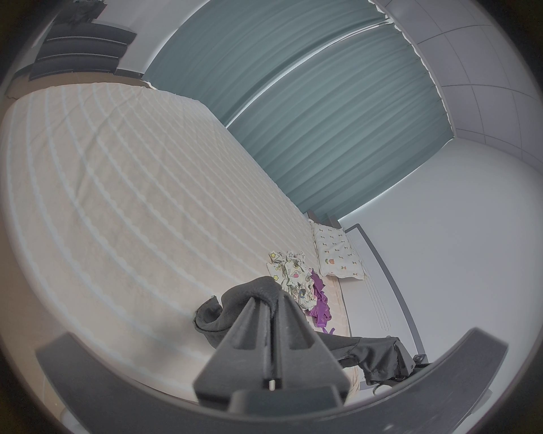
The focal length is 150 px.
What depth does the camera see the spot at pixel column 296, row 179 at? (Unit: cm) 169.6
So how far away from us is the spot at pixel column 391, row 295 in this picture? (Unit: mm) 787
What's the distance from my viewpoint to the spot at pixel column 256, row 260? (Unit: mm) 557
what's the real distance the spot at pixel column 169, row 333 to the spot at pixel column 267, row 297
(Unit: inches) 11.7
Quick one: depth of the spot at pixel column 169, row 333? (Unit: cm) 20.5
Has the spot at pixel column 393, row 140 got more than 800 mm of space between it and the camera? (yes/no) Yes
